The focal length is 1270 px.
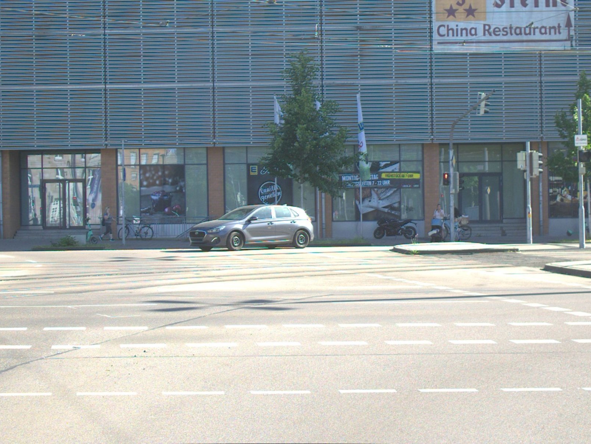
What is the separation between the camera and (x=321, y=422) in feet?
29.6

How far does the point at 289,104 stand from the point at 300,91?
1901 millimetres

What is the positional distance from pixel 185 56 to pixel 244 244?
2449cm

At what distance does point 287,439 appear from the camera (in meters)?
8.30

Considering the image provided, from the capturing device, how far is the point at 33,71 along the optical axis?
62693 millimetres

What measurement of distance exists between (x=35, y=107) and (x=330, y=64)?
55.3 feet

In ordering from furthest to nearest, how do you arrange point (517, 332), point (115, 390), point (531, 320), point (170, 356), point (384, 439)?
point (531, 320)
point (517, 332)
point (170, 356)
point (115, 390)
point (384, 439)

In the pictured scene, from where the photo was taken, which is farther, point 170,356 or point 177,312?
point 177,312

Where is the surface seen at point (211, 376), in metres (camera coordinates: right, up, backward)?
(-0.73, -1.34, -11.06)

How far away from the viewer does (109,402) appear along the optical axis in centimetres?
959

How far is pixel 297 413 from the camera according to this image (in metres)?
9.42

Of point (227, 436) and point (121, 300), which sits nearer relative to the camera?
point (227, 436)

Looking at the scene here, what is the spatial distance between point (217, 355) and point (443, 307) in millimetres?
5993

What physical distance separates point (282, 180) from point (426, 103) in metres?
8.04

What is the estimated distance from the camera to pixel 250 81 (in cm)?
6236

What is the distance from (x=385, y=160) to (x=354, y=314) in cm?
4681

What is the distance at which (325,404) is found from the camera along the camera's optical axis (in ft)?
31.9

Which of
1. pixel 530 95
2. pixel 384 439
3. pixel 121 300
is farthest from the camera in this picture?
pixel 530 95

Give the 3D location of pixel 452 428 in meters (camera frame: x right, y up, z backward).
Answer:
(1.09, -1.42, -8.78)

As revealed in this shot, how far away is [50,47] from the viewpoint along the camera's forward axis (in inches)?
2464

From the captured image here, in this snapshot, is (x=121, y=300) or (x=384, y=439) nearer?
(x=384, y=439)

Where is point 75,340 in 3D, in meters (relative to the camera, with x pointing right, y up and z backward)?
(-2.39, -1.28, -13.73)

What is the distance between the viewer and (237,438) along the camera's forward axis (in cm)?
840
